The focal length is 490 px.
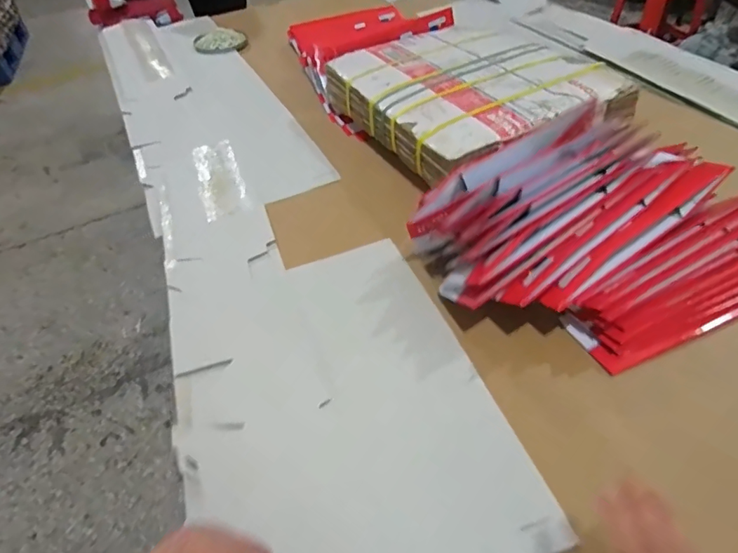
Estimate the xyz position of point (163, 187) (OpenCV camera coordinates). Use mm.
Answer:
(-429, -187, 1016)

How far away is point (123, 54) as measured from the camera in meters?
1.532

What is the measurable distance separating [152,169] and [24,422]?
1.025 meters

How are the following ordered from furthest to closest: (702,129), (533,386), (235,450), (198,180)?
(702,129) > (198,180) > (533,386) > (235,450)

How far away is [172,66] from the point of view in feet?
4.804

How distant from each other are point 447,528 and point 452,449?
0.270 feet

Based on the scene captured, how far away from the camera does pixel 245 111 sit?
1198 mm

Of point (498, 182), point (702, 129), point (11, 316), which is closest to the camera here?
point (498, 182)

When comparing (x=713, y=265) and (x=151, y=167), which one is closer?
(x=713, y=265)

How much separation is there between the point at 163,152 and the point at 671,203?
3.295 feet

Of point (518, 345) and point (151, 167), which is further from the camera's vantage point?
point (151, 167)

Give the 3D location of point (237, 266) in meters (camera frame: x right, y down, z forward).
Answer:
(-0.220, -0.017, 0.813)

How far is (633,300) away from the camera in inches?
24.53

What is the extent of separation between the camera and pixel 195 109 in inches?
49.37

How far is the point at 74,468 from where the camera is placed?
137.7 centimetres

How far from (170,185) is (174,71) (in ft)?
1.968

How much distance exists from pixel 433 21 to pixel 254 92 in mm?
487

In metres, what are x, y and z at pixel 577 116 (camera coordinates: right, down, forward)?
(0.310, -0.238, 0.725)

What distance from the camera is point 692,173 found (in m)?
0.686

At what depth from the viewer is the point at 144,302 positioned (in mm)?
1831

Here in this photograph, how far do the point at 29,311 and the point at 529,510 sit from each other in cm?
202.3

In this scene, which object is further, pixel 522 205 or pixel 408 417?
pixel 522 205

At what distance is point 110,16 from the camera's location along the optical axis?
2.103 m
